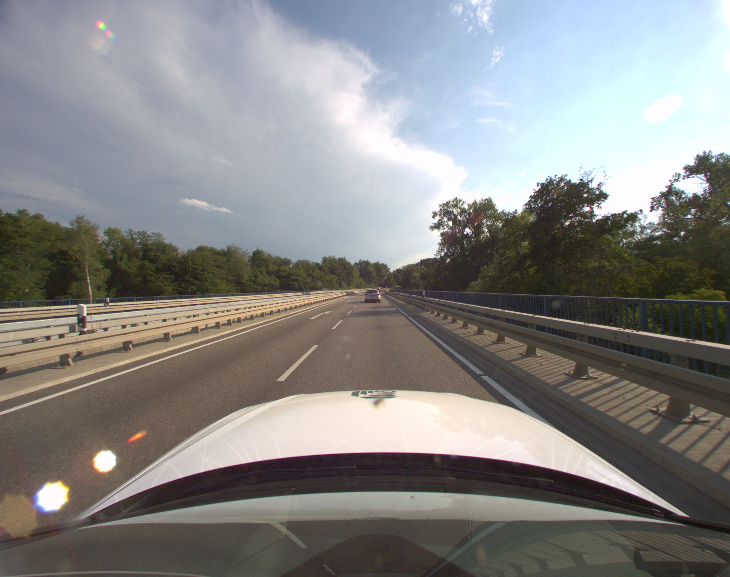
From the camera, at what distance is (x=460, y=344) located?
23.6ft

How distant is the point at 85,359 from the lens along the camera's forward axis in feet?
19.6

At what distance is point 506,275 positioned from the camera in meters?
31.8

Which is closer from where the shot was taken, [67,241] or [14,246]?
[14,246]

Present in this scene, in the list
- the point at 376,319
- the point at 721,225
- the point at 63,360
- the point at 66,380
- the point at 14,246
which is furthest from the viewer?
the point at 14,246

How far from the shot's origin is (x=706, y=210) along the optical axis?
33928mm

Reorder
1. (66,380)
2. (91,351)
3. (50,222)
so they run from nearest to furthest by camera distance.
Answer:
(66,380) → (91,351) → (50,222)

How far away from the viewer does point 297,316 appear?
585 inches

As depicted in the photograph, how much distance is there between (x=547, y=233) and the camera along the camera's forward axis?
2508 cm

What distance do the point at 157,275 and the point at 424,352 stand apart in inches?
3301

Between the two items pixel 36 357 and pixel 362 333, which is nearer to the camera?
pixel 36 357

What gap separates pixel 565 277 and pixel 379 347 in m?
18.0

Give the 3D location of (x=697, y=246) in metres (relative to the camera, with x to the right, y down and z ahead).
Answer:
(37.44, -4.60, 31.25)

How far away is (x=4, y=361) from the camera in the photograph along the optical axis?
4354mm

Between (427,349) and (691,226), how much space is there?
4884cm

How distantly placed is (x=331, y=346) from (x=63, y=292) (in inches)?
3191

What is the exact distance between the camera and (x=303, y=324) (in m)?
11.7

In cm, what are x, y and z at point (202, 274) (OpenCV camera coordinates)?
(-4650, -345, 7587)

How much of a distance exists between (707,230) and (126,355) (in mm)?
55676

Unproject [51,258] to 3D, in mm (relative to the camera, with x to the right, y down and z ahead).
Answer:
(-67869, -6025, 58194)

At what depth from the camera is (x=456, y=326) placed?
9.75 metres

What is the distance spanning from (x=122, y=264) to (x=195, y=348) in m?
87.6

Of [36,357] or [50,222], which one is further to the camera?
[50,222]
